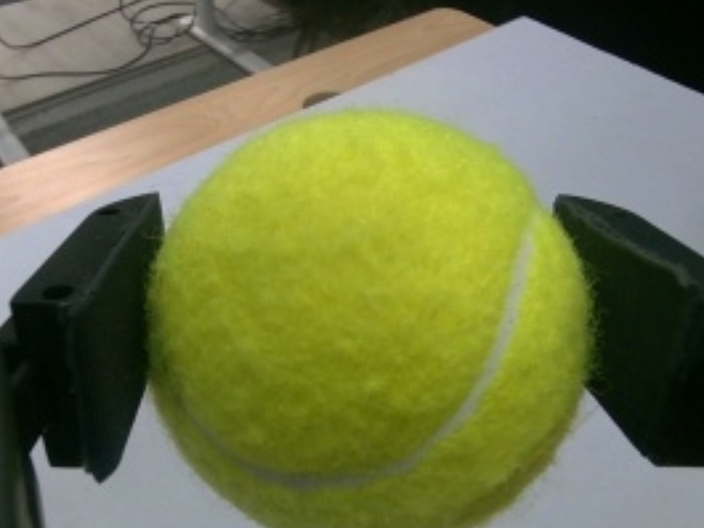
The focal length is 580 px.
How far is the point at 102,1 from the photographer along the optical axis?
2220 mm

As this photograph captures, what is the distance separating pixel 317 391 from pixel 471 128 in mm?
417

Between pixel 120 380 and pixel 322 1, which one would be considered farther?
pixel 322 1

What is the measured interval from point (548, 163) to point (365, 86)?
166 millimetres

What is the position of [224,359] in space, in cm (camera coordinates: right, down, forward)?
(-1.8, 1.3, 7.8)

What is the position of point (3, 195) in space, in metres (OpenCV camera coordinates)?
(-0.251, -0.050, 0.402)

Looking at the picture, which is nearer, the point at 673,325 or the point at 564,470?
the point at 673,325

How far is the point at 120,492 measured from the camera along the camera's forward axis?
0.779 feet

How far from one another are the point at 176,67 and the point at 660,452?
2020 millimetres

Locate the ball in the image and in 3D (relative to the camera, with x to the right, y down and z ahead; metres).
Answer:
(359, 327), at (0.001, 0.008, 0.074)

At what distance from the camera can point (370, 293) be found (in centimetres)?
7.5

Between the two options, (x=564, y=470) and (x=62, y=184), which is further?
(x=62, y=184)

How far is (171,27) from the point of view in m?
2.060

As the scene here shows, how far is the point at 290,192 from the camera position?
8.0 cm

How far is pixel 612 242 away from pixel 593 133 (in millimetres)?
414

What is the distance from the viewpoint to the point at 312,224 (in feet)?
0.254

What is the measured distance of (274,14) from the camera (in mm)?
2178

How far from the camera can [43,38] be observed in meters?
1.970
